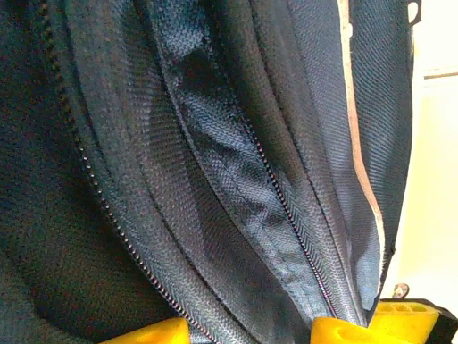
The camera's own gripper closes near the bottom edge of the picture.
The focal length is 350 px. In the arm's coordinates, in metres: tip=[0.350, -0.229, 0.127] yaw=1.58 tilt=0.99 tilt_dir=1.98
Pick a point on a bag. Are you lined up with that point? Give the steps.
Bag: at (185, 154)
Where the gripper would land if lowered vertically: (245, 334)
Gap right in the picture ~ -0.015 m
Gap up in the picture ~ 0.048 m
Picture right, in the arm's axes = (cos(yaw), sin(yaw)) = (cos(1.58), sin(1.58)) = (-0.009, 1.000)
Picture up, in the arm's axes = (-sin(yaw), cos(yaw)) = (-1.000, -0.009)
Move = gap right * picture right + gap up * picture up = -0.015 * (-0.009, 1.000) + 0.048 * (-1.000, -0.009) = (-0.048, -0.015) m
New position = tip + move = (0.350, -0.229) + (-0.048, -0.015) = (0.302, -0.244) m
Distance to move = sqrt((-0.048)**2 + (-0.015)**2) = 0.050 m
Lined up (within 0.02 m)? 0.050 >= 0.02, so no
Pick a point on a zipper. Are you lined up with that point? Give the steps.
Zipper: at (48, 39)
Where the gripper would land if lowered vertically: (245, 334)
Gap right in the picture ~ -0.043 m
Gap up in the picture ~ 0.066 m
Picture right, in the arm's axes = (cos(yaw), sin(yaw)) = (cos(1.58), sin(1.58)) = (-0.009, 1.000)
Picture up, in the arm's axes = (-sin(yaw), cos(yaw)) = (-1.000, -0.009)
Move = gap right * picture right + gap up * picture up = -0.043 * (-0.009, 1.000) + 0.066 * (-1.000, -0.009) = (-0.066, -0.044) m
New position = tip + move = (0.350, -0.229) + (-0.066, -0.044) = (0.284, -0.273) m
Distance to move = sqrt((-0.066)**2 + (-0.044)**2) = 0.079 m
Lined up (within 0.02 m)? 0.079 >= 0.02, so no
